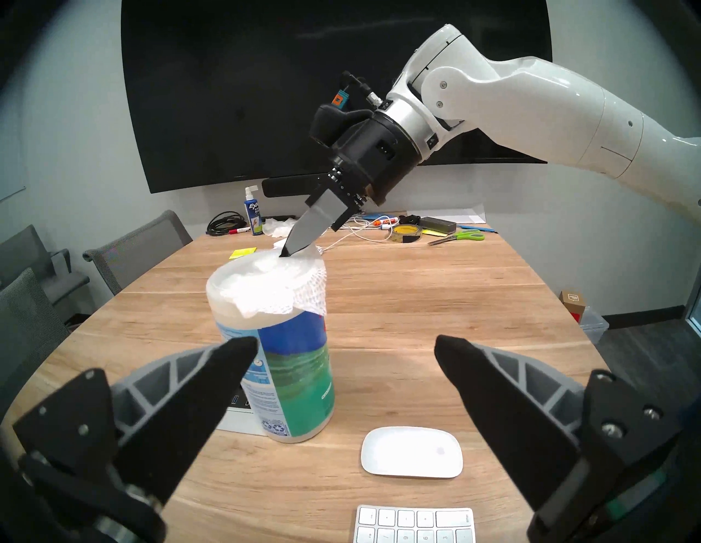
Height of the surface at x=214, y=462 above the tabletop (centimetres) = 0.0
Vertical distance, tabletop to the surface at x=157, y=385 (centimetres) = 26.9
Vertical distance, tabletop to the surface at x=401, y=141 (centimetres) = 31.4
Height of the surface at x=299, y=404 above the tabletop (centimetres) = 7.5
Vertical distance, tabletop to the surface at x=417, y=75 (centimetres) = 37.7
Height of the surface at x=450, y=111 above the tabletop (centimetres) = 34.1
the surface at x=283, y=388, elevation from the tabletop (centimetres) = 10.8
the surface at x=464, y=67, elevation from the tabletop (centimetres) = 38.2
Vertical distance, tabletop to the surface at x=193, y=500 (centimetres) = 0.0
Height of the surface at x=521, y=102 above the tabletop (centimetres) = 34.7
